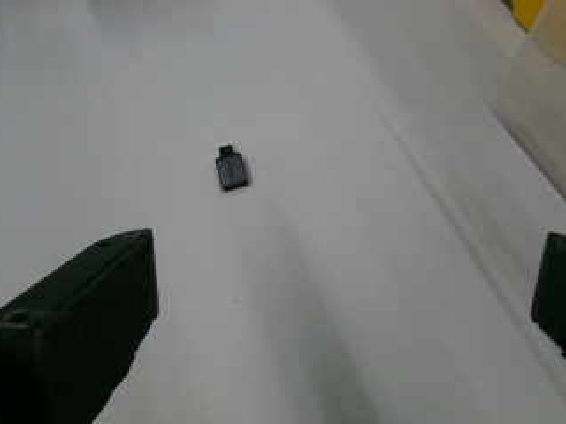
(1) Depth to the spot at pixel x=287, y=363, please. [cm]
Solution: about 16.9 cm
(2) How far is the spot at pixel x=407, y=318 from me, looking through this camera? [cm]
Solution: about 17.1 cm
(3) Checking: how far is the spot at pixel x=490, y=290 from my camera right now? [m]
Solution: about 0.172 m
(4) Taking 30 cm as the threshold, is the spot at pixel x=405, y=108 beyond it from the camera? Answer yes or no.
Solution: no
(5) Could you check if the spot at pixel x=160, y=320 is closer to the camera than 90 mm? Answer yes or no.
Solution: no
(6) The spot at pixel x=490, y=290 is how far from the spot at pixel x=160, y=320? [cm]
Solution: about 15.4 cm
